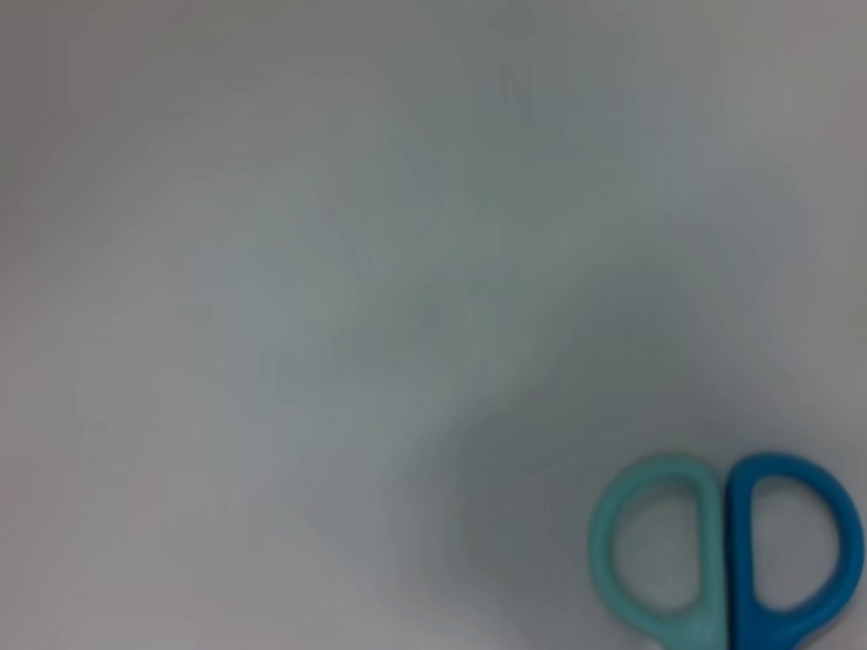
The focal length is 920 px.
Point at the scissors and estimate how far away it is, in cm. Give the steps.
Location: (726, 618)
Opposite edges: (588, 551), (863, 551)
Size in the image = 863 − 588 = 275 px
True size ≈ 5.5 cm
Depth = focal length × true size / size in the image = 920 × 5.5 / 275 = 18.4 cm
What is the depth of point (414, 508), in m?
0.193
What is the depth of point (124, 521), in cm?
19.5
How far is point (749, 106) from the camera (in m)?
0.193
